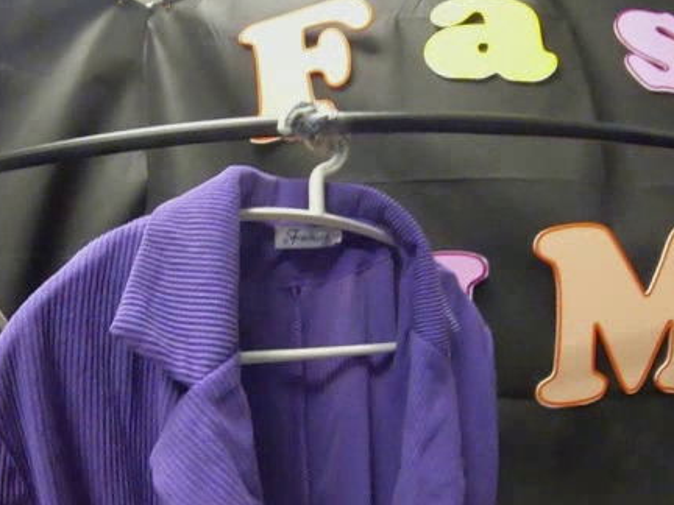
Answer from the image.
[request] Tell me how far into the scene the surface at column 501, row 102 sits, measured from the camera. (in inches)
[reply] About 29.0 inches
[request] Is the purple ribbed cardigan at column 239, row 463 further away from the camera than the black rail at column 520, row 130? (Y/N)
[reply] N
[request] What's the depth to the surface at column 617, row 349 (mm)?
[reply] About 611 millimeters
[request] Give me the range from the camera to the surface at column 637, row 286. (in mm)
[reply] About 614 millimeters
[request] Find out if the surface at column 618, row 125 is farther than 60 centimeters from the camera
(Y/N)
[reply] N
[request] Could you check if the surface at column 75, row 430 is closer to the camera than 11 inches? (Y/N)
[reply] Y
